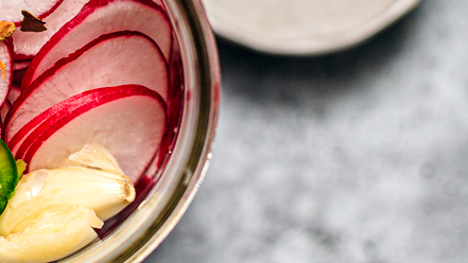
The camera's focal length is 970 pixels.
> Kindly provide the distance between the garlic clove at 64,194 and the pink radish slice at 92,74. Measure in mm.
About 22 millimetres.
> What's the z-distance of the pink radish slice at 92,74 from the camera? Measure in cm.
I'd say 17.6 centimetres.
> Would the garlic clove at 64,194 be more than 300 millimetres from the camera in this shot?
No.
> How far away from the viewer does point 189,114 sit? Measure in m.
It's roughly 0.187 metres from the lens.
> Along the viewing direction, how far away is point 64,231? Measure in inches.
Around 6.7 inches.
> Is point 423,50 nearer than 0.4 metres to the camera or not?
Yes.
